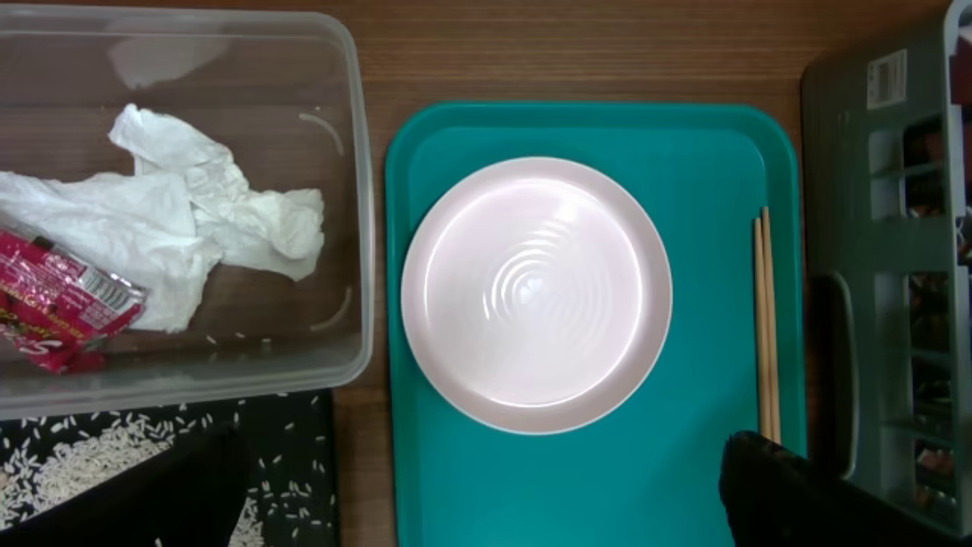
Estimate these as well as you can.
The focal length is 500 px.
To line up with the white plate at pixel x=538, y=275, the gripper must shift right.
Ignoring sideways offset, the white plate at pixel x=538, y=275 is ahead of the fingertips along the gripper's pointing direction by 24.2 cm.
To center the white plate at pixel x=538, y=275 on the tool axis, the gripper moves 3.6 cm to the right and 8.1 cm down.
